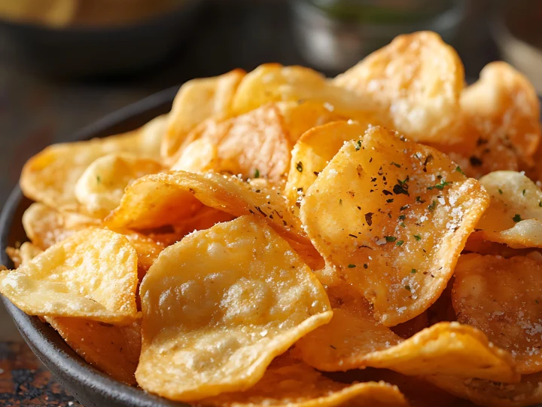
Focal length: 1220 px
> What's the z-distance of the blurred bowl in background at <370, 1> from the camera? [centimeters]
59.0 cm.
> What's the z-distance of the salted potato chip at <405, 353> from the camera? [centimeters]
31.5 cm.
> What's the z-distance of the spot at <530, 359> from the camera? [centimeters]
33.0 cm.
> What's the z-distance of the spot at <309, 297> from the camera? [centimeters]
33.4 cm.
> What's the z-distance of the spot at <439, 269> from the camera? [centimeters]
33.8 cm.
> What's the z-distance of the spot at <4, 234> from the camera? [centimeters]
38.2 cm.
